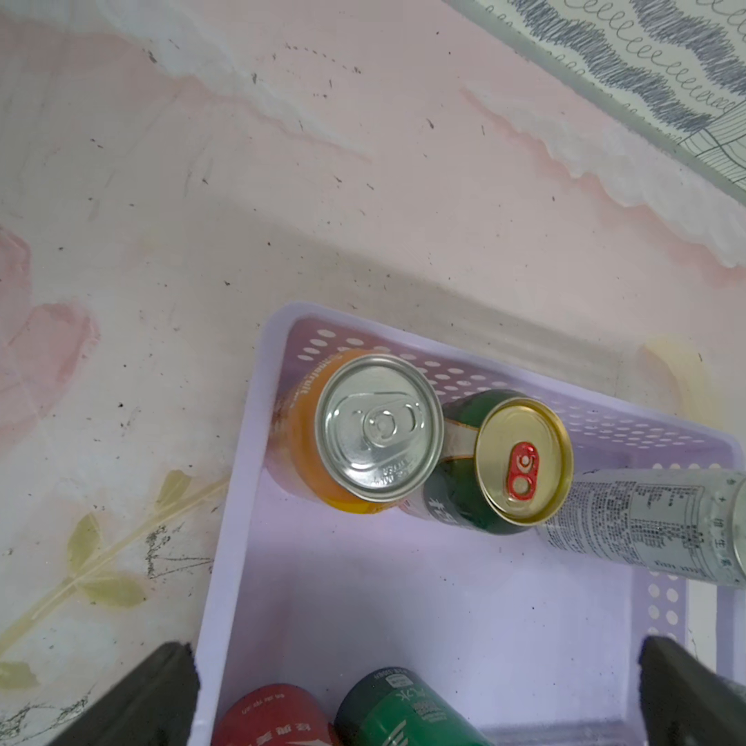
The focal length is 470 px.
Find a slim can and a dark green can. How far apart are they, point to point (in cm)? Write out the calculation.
Slim can: at (708, 525), depth ~ 23.0 cm
Dark green can: at (496, 488), depth ~ 20.6 cm
Offset across the image ~ 11.1 cm
Depth offset = 23.0 - 20.6 = 2.4 cm
Total distance = sqrt(offset across the image**2 + depth offset**2) = sqrt(11.1**2 + 2.4**2) = 11.4 cm
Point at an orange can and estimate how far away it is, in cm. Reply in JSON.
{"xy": [358, 421], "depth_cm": 18.1}
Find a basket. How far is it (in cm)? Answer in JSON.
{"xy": [519, 623], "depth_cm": 33.4}
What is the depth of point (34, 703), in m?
0.217
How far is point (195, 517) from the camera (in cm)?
25.4
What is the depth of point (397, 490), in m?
0.185
